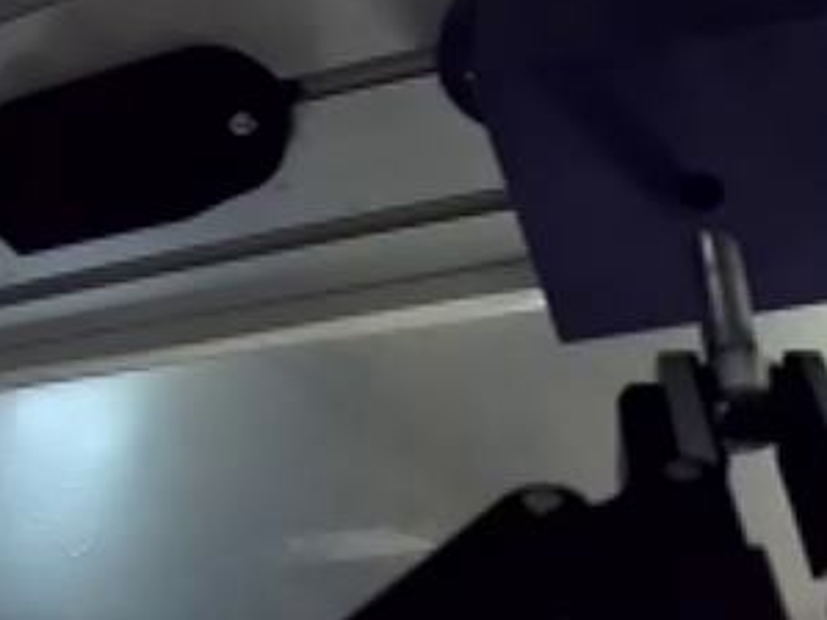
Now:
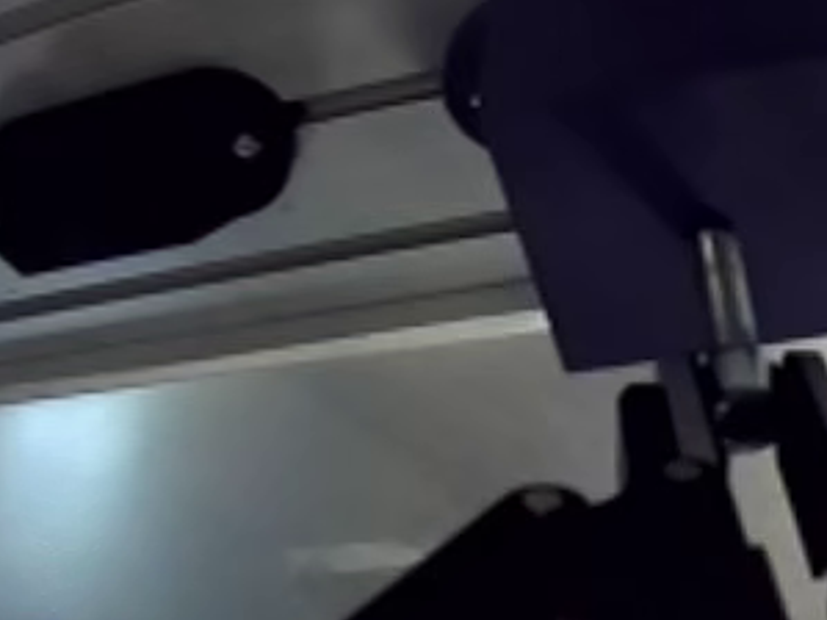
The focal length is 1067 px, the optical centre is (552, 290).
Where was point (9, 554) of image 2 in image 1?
[7, 546]
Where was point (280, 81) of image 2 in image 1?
[275, 60]
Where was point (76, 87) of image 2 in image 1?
[73, 67]
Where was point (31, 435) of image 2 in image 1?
[34, 422]
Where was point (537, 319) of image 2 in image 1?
[536, 297]
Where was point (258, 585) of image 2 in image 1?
[256, 575]
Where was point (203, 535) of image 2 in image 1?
[200, 524]
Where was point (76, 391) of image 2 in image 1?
[72, 376]
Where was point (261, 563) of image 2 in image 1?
[258, 552]
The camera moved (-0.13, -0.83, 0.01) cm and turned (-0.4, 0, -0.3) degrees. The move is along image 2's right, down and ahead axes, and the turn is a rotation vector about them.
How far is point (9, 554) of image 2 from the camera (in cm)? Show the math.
Match in image 1: (7, 546)
Lens distortion: too large to triangulate
Depth ≈ 43.6 cm
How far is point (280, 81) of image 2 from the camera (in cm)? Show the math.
Match in image 1: (275, 60)
Lens distortion: too large to triangulate
Depth ≈ 27.0 cm
